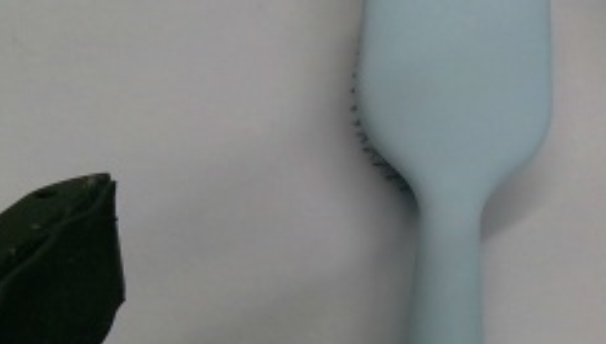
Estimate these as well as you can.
- Would you say the pale blue hairbrush at 453,146 or the spot at pixel 262,13 is farther from the camera?
- The spot at pixel 262,13.
- how far is it the spot at pixel 431,169 to the pale blue hairbrush at 453,146
Give it in centimetres.
- 1.1 cm.
- Which of the spot at pixel 431,169 and the spot at pixel 308,116 is at the front, depth-wise?
- The spot at pixel 431,169.
- what depth is the spot at pixel 323,166 at
Give it in centimetres.
- 21.6 cm.
- I want to know how far the spot at pixel 323,166 is from the spot at pixel 534,217. Give it in centimetres.
- 8.5 cm.
